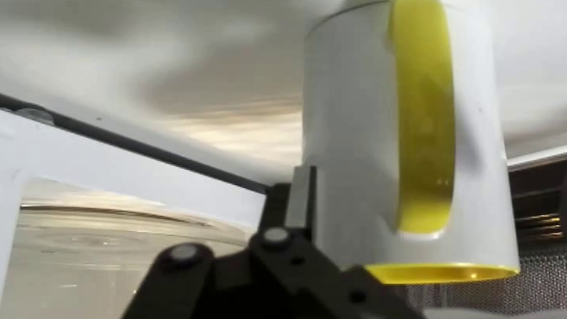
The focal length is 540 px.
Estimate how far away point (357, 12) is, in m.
0.199
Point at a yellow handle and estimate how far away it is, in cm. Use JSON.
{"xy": [420, 30], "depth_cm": 16.9}
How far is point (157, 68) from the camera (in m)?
0.249
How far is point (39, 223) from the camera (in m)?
0.350
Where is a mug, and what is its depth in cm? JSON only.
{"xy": [381, 84], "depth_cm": 18.6}
